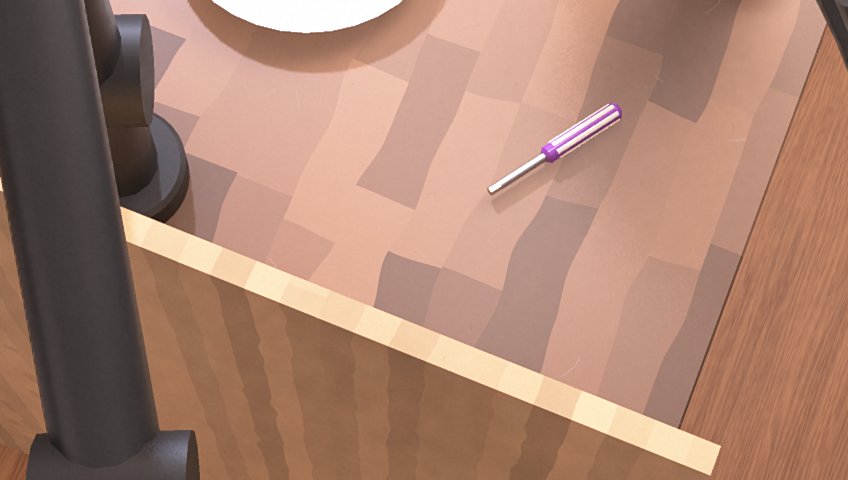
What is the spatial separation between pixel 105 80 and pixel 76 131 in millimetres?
255

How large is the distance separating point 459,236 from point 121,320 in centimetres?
48.7

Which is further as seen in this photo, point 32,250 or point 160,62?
point 160,62

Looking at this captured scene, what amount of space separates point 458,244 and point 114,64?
1.120ft

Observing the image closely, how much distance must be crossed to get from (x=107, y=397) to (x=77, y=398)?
1.6 centimetres

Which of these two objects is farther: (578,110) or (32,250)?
(578,110)

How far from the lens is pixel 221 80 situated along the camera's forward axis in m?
1.41

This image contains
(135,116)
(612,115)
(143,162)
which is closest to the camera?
(135,116)

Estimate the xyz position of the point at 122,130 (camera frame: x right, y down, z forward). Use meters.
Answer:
(-0.220, -0.080, 1.227)

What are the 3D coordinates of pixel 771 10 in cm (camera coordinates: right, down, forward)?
(29.7, -19.6, 144.0)

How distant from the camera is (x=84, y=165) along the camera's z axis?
35.58 inches

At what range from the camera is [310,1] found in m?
1.42

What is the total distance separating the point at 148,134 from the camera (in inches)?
50.68

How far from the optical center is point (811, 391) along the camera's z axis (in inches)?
85.18

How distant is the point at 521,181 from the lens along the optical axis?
54.25 inches

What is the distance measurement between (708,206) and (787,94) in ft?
0.41

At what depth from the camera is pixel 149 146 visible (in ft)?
4.24

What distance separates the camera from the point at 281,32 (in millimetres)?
1422

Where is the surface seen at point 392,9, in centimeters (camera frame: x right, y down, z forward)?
(-2.7, -19.6, 143.2)

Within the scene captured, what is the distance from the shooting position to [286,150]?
4.538ft

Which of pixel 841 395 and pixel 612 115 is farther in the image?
pixel 841 395

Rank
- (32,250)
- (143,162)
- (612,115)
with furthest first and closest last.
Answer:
(612,115) → (143,162) → (32,250)
